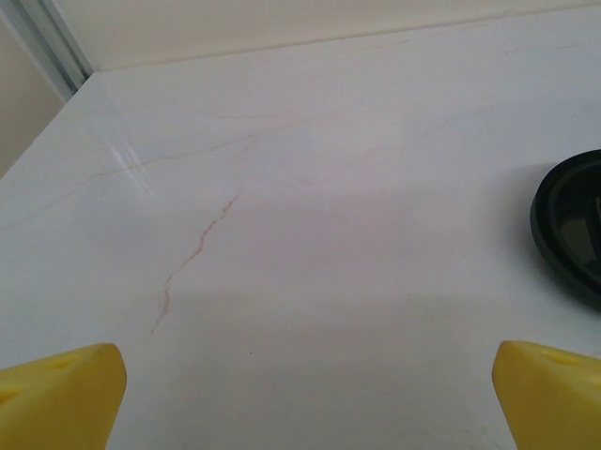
What's the depth of the white table near (283,141) in this frame? Measure in inches. Just the number. -> 10.7
Tell me the distance between the camera and the point at (329,378). Measure in inches. Just the number. -> 6.1
Which one is closer up, the point at (40,366) or the loose round black plastic lid near (573,226)? -> point at (40,366)
How far from the camera would you say the point at (309,199) is? Measure in inches. Just the number. -> 9.0
Compare the point at (210,411) with the point at (479,206): which one is closer to the camera? -> point at (210,411)
